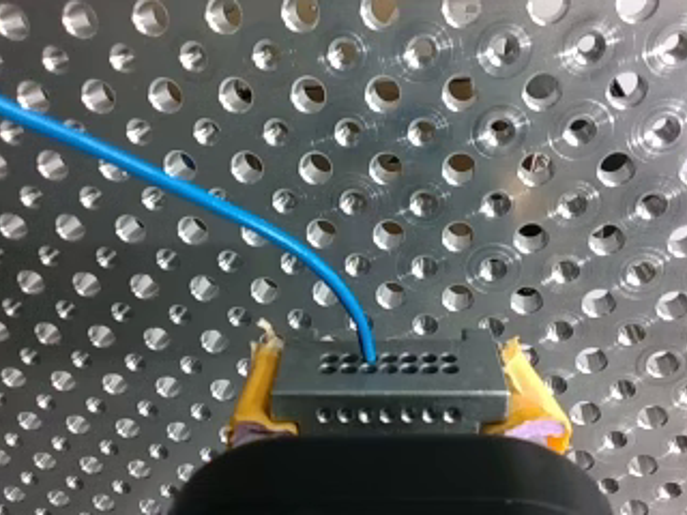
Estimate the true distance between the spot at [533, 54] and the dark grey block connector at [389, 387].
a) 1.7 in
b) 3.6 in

b) 3.6 in

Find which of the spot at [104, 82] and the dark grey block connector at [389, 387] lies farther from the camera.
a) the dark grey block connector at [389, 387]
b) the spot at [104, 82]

b) the spot at [104, 82]

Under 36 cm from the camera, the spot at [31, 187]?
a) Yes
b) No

a) Yes

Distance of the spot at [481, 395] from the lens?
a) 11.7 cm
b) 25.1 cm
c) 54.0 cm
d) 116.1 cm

a) 11.7 cm

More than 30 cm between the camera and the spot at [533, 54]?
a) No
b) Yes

a) No

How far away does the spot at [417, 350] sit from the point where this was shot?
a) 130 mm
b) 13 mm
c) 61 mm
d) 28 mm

a) 130 mm

